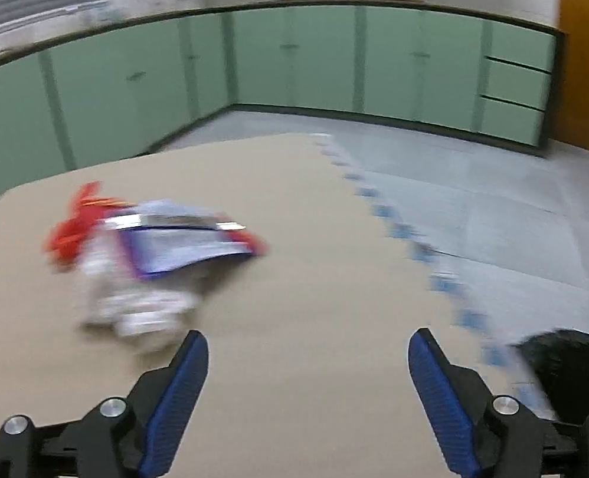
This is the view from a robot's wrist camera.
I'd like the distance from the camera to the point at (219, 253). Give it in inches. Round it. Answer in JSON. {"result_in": 11}
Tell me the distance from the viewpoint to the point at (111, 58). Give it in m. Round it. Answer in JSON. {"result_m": 1.44}
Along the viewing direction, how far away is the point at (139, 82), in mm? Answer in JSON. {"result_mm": 1660}
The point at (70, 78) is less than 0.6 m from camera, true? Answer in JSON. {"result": false}
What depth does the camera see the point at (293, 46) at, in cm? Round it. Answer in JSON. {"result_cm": 204}
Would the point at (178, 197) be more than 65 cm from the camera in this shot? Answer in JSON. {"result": false}
